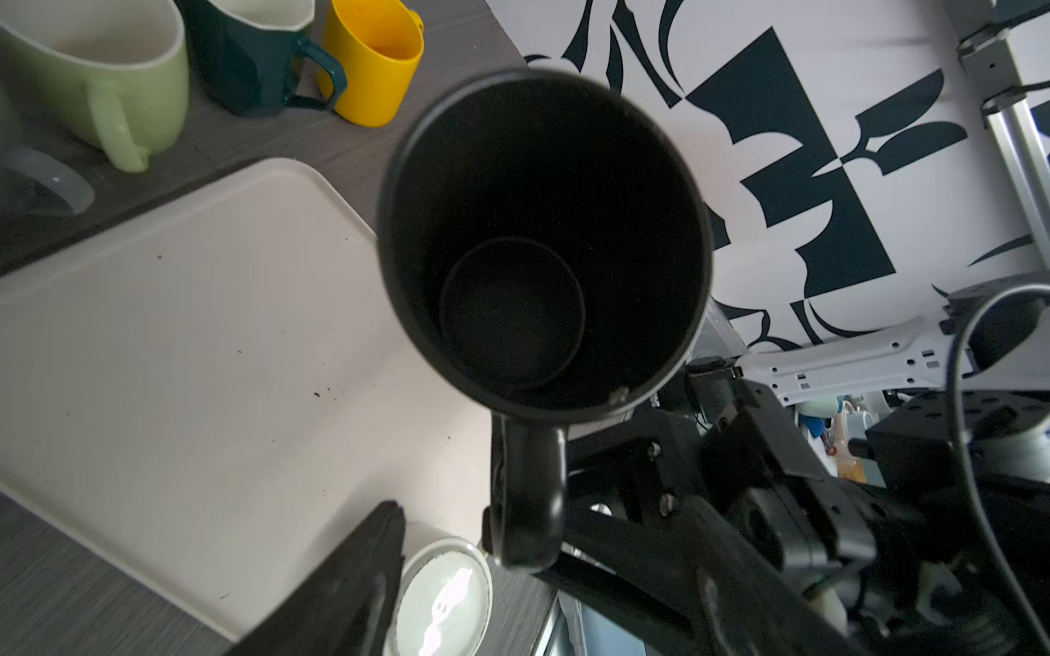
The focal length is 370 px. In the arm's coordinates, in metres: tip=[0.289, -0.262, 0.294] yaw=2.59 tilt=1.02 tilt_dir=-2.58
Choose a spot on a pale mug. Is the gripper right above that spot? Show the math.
Pale mug: pixel (443, 591)
Spot straight below the gripper: (505, 519)
Error right in the picture ≈ 0.064 m, after correcting for the viewing angle (in raw pixels, the point is left of the landing spot)
Error up in the picture ≈ -0.055 m
Picture right, in the arm's axes = (cos(yaw), sin(yaw)) = (cos(2.59), sin(2.59)) = (-0.852, 0.524)
Picture up, in the arm's axes = (-sin(yaw), cos(yaw)) = (-0.524, -0.852)
Move = error right * picture right + error up * picture up = 0.064 * (-0.852, 0.524) + (-0.055) * (-0.524, -0.852) = (-0.026, 0.080) m
Goal = tip + move = (0.289, -0.262) + (-0.026, 0.080) = (0.263, -0.182) m
Length of the move = sqrt((-0.026)^2 + 0.080^2) = 0.084 m
Lined up (within 0.02 m)? 0.084 >= 0.02, so no
